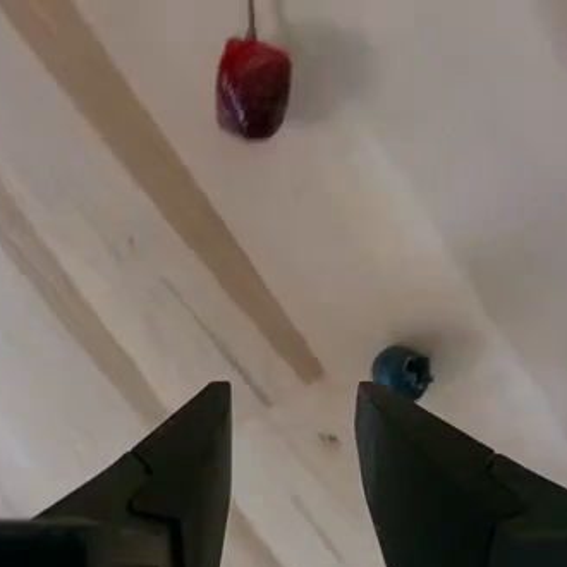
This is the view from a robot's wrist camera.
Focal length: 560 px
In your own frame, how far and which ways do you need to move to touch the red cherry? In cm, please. 1.0 to the left / 6.1 up / 3.8 forward
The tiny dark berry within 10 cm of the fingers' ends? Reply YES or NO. YES.
